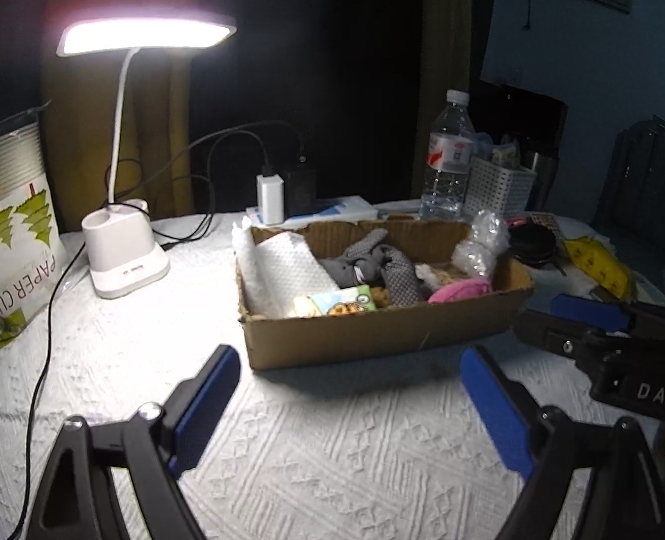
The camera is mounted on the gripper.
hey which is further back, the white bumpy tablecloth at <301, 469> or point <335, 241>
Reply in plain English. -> Ranking the white bumpy tablecloth at <301, 469> and point <335, 241> by depth, the farther comes out as point <335, 241>.
